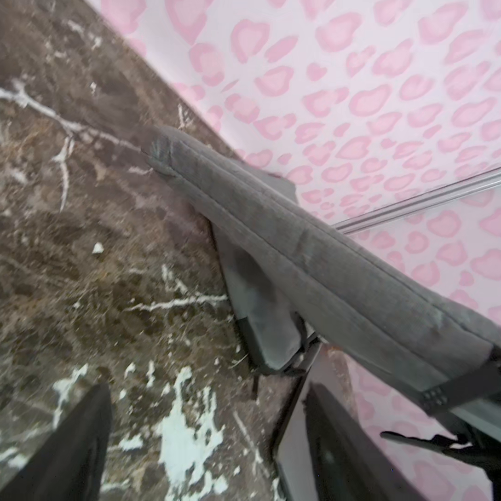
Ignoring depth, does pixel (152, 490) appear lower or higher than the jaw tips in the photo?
Lower
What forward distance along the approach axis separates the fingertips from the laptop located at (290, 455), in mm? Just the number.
170
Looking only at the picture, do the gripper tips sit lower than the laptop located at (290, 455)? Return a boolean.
False
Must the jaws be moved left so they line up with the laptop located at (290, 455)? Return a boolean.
False
